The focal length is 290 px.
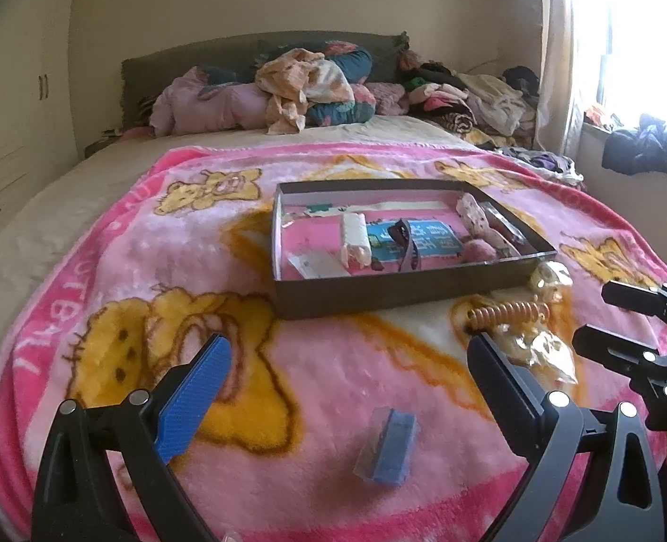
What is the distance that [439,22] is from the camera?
159.8 cm

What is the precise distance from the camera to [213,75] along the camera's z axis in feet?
4.740

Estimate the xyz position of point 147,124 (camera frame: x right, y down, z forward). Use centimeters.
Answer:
(-122.3, -92.5, 142.9)

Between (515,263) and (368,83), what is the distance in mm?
1787

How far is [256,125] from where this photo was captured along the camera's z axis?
111.2cm

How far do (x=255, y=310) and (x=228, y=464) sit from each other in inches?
5.29

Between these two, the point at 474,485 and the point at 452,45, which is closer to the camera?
the point at 474,485

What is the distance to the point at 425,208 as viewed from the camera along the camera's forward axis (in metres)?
0.419

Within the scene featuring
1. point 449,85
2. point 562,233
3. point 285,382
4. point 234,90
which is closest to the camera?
point 285,382

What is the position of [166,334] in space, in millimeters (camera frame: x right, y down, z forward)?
(-137, 53, 207)

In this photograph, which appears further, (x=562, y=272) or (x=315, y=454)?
(x=562, y=272)

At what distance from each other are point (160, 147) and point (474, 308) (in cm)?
126.8

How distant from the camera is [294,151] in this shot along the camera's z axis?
2.200 feet

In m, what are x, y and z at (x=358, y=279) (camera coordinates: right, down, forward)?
(0.019, 0.007, 0.223)

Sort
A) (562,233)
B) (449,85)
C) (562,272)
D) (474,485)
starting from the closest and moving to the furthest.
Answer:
(474,485) < (562,272) < (562,233) < (449,85)

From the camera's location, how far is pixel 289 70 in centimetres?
99.9

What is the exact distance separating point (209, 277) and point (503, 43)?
9.097ft

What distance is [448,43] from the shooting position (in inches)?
67.40

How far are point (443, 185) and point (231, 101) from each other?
3.498ft

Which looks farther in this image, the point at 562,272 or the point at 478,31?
the point at 478,31

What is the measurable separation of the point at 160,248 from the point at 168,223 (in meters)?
0.079

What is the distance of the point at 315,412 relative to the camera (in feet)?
0.563

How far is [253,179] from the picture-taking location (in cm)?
51.4
